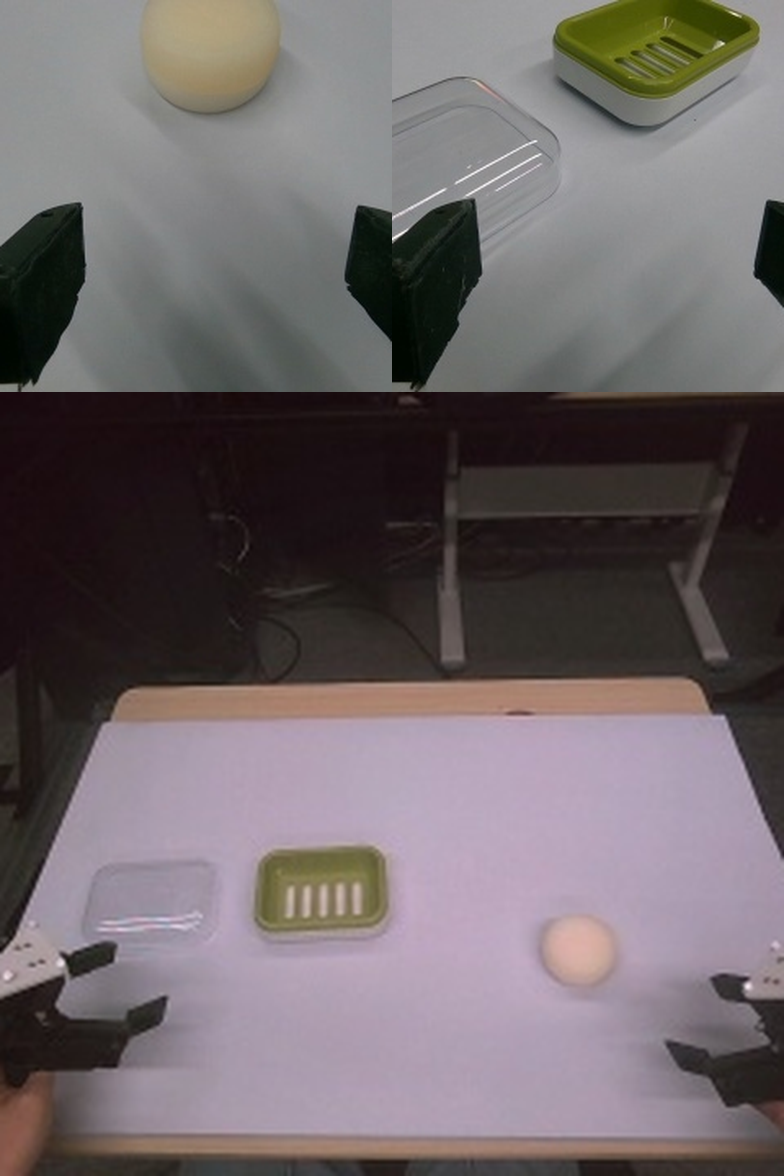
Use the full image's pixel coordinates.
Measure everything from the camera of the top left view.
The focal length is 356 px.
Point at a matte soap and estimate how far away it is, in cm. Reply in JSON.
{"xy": [211, 49], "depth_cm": 14.6}
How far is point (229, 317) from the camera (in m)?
0.13
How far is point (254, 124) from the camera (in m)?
0.17
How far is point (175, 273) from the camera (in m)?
0.14
